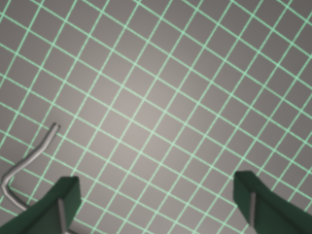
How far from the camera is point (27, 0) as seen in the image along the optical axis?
0.161 metres

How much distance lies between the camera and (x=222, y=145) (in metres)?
0.179

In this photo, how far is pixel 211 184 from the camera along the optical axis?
0.599 feet

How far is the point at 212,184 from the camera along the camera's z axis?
0.182m

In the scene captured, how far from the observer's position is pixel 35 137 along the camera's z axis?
0.171 metres

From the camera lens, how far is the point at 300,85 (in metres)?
0.178

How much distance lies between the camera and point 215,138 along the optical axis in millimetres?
178

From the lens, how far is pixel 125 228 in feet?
0.599

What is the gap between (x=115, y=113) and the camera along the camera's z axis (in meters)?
0.172
